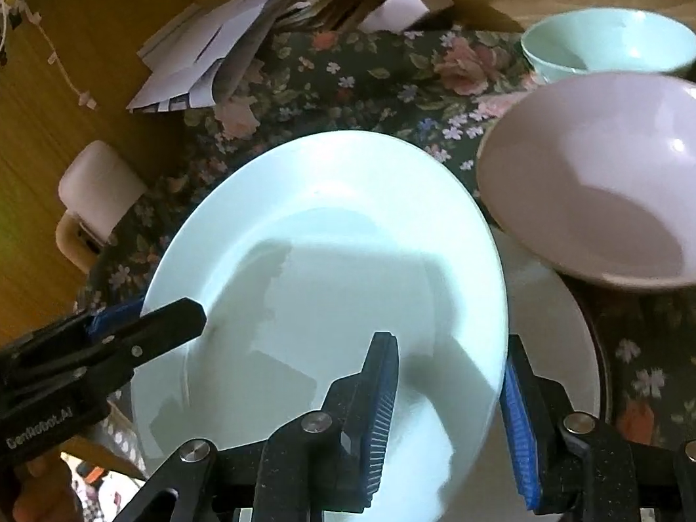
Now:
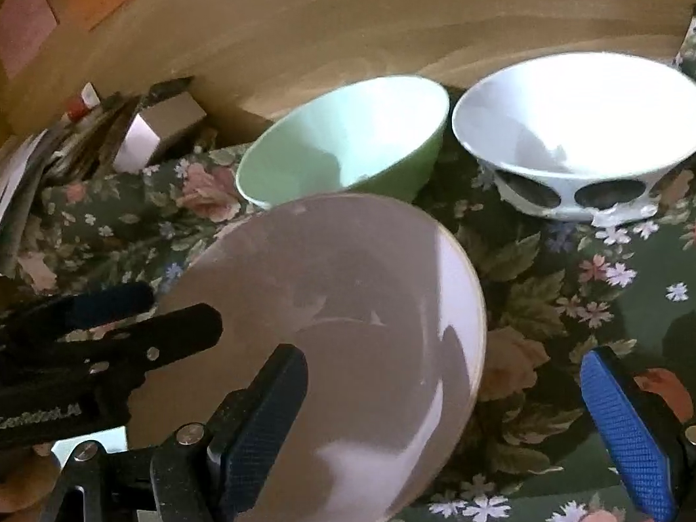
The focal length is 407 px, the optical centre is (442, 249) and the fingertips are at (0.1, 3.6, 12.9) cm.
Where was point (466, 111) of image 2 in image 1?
out of view
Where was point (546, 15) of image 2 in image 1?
out of view
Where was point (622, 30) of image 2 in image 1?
out of view
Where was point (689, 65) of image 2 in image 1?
out of view
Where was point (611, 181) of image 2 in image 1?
out of view
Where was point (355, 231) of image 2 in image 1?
[668, 102]
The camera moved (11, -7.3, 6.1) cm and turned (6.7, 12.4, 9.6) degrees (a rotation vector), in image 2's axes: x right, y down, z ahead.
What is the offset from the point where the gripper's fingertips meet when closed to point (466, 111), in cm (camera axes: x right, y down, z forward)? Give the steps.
In image 1: out of view, so can't triangulate
Depth by eye: about 22.7 cm
Right of the camera: about 1.4 cm
Down from the camera: about -8.0 cm
From the fingertips = (right, down, depth) - fingertips = (1.4, -8.0, 22.7) - (0.1, 3.6, 12.9) = (1.3, -11.6, 9.8) cm
Would closing now pinch that exact spot? no
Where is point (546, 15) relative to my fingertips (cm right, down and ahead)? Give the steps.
In image 1: out of view, so can't triangulate
Depth by eye: about 24.7 cm
Right of the camera: about 7.4 cm
Down from the camera: about -16.6 cm
From the fingertips = (right, down, depth) - fingertips = (7.4, -16.6, 24.7) - (0.1, 3.6, 12.9) = (7.3, -20.2, 11.8) cm
Would closing now pinch that exact spot? no
